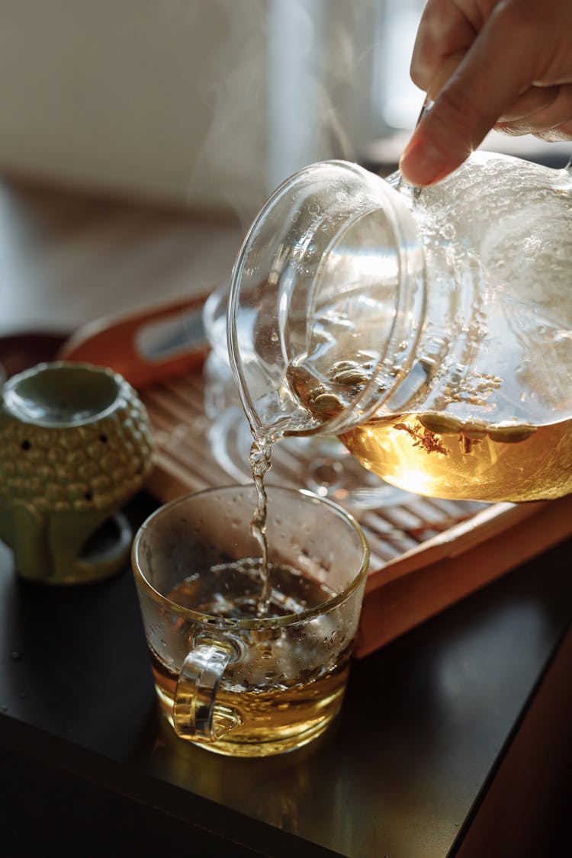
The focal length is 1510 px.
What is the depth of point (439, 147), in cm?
46.9
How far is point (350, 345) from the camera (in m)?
0.514
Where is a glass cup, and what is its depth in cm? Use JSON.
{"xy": [238, 636], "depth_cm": 48.6}
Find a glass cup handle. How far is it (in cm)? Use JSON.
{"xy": [204, 692], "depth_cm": 47.3}
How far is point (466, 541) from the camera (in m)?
0.596
